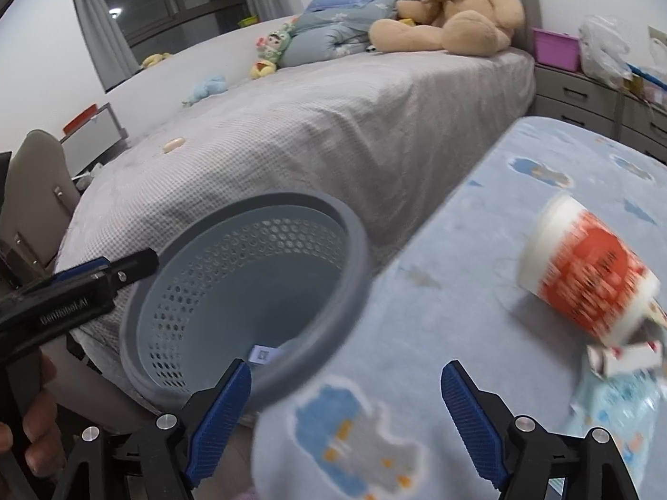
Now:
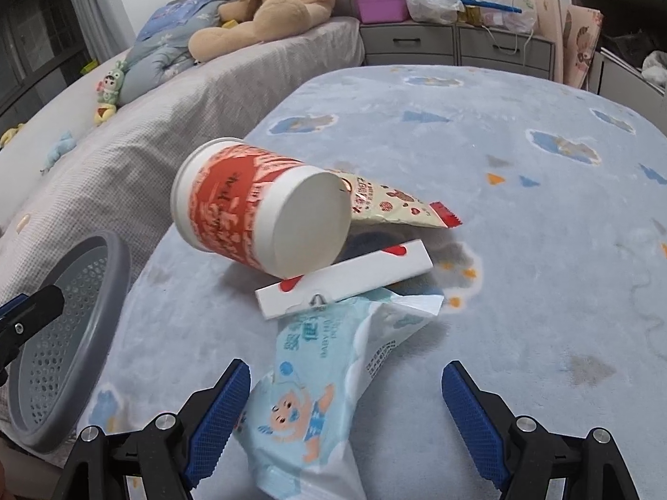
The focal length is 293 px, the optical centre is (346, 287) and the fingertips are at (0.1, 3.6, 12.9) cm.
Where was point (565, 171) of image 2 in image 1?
out of view
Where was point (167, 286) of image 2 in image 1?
[441, 297]
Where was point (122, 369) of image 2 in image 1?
[375, 370]
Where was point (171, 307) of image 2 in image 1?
[449, 322]
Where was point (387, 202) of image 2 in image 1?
[653, 303]
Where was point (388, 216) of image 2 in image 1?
[653, 315]
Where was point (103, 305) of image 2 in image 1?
[352, 287]
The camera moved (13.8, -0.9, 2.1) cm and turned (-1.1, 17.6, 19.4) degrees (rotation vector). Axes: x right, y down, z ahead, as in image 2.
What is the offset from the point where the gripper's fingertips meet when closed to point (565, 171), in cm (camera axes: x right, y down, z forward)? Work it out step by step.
Match in image 1: out of view, so can't triangulate
Estimated depth ≈ 18.9 cm
Right of the camera ≈ 19.3 cm
Down from the camera ≈ -10.3 cm
Offset = (right, down, depth) - fingertips = (19.3, -10.3, 18.9) - (0.1, 3.6, 12.9) = (19.2, -13.9, 6.0) cm
Would closing now pinch that exact spot? no
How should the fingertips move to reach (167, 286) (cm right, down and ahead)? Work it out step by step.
Match in image 1: (441, 297)
Lens distortion: too large to triangulate
Estimated depth ≈ 19.2 cm
Right of the camera ≈ -13.6 cm
Down from the camera ≈ -0.1 cm
Offset = (right, down, depth) - fingertips = (-13.6, -0.1, 19.2) - (0.1, 3.6, 12.9) = (-13.7, -3.7, 6.3) cm
Would closing now pinch that exact spot? no
